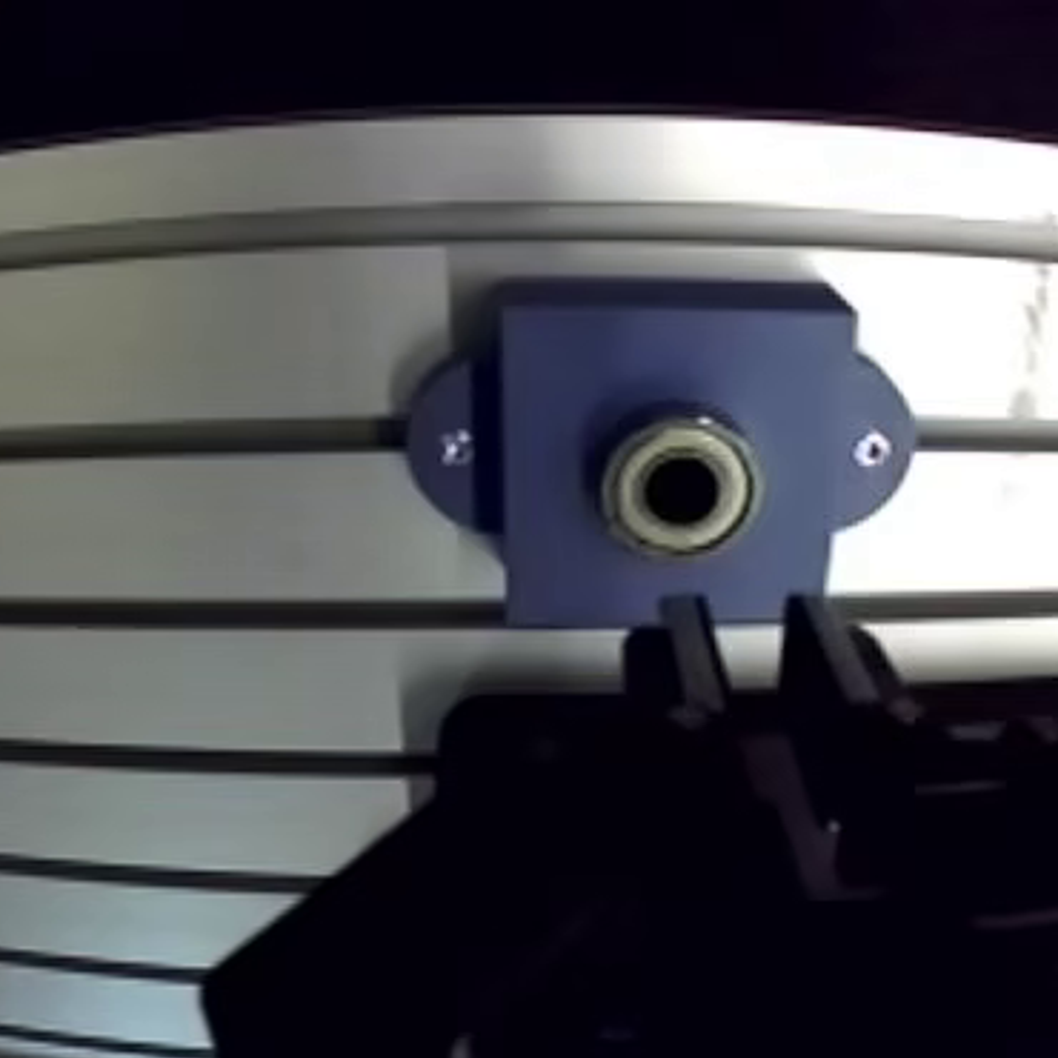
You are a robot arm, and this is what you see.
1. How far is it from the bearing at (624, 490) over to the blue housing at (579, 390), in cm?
About 2.3 cm
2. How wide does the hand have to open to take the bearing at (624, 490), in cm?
About 3.3 cm
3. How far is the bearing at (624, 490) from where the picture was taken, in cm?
About 22.7 cm
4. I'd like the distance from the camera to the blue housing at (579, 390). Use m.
About 0.228 m
